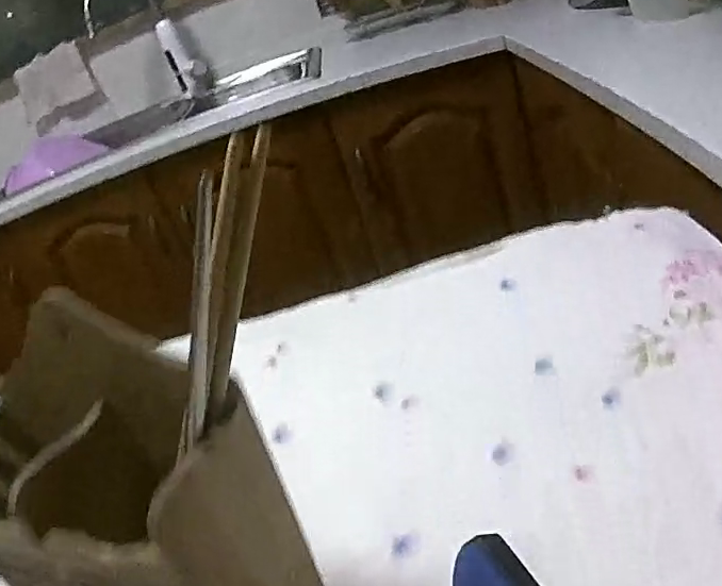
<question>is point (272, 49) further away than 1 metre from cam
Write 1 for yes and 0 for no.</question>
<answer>1</answer>
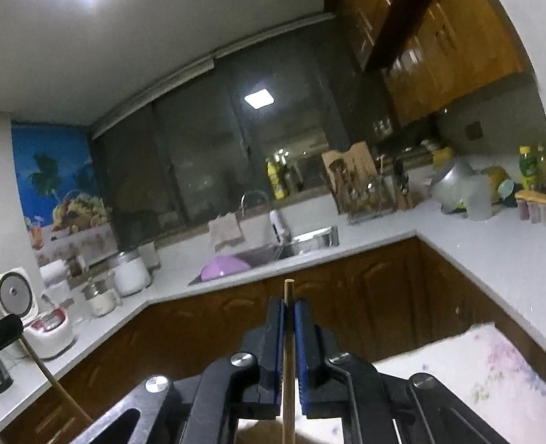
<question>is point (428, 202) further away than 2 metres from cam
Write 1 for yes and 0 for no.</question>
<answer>0</answer>
